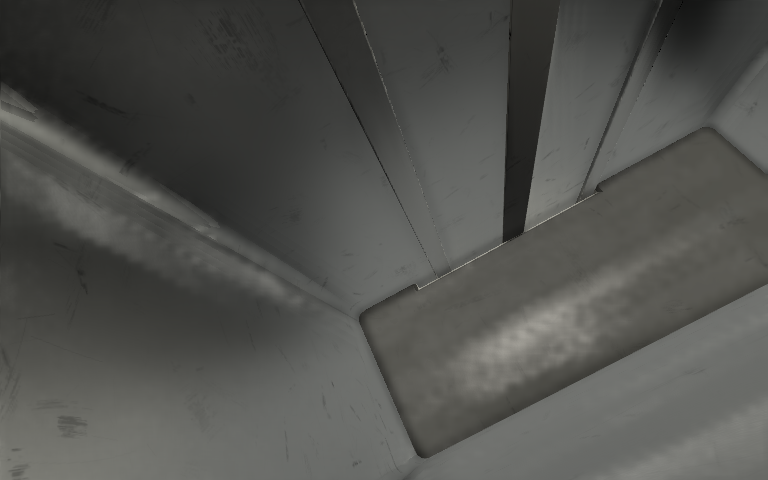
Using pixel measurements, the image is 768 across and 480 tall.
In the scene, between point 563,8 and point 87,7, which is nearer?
point 87,7

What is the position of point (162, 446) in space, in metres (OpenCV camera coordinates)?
(-0.040, 0.037, 0.071)

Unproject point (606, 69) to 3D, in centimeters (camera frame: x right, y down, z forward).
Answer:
(8.7, -6.6, 15.5)

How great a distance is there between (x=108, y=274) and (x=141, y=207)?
0.092 ft

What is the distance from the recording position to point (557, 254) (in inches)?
9.81

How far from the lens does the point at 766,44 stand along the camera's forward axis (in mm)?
195

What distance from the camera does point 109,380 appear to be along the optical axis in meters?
0.068

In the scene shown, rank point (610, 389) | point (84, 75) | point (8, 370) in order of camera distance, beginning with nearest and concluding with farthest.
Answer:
point (8, 370)
point (84, 75)
point (610, 389)

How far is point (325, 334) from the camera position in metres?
0.188

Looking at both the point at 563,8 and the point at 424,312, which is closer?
the point at 563,8

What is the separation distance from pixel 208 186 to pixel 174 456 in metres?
0.072

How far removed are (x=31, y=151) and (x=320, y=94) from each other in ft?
0.207

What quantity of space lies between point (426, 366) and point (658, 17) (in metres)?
0.201

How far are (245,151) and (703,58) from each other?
8.07 inches

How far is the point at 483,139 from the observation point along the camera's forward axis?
0.158 m

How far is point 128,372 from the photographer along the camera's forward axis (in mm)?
72

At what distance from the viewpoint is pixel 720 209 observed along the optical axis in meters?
0.234

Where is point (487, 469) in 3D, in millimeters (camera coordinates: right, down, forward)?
(22, 48, 82)

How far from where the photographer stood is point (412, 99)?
0.123m

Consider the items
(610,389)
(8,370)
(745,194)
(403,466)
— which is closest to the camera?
(8,370)

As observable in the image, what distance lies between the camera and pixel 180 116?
0.094m

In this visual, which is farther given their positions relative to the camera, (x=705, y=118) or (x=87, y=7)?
(x=705, y=118)

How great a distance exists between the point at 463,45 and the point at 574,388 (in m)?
0.155
